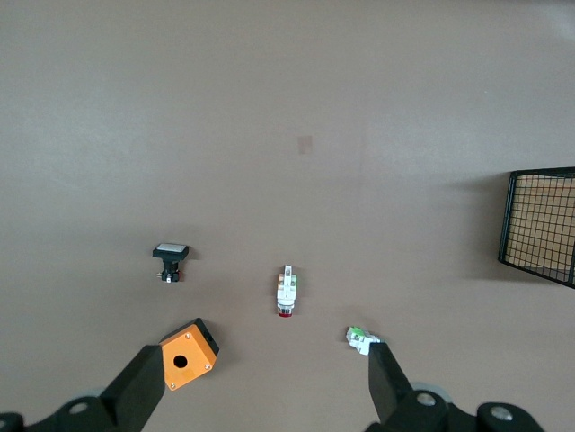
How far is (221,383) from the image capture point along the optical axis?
61.8 cm

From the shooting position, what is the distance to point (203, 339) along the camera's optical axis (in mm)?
567

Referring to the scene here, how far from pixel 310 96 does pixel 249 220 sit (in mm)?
227

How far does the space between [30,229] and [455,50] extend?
2.516ft

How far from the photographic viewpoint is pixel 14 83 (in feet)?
1.83

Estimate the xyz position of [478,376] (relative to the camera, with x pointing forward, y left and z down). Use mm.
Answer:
(621, -339, 282)

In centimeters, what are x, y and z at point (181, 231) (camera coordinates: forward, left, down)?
(58.8, 18.3, 2.0)

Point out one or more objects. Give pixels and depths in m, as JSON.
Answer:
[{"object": "orange box", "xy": [188, 355], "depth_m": 0.540}]

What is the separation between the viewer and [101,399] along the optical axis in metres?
0.11

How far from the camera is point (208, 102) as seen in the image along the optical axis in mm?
566

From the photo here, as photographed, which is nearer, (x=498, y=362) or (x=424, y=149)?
(x=424, y=149)

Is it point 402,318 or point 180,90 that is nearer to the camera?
point 180,90

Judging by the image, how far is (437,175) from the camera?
0.58 m

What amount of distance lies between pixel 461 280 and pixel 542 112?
0.31m

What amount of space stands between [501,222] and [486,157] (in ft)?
0.38

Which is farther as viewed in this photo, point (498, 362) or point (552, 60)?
point (498, 362)

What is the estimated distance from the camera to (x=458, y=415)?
0.10m

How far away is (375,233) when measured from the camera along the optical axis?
593mm
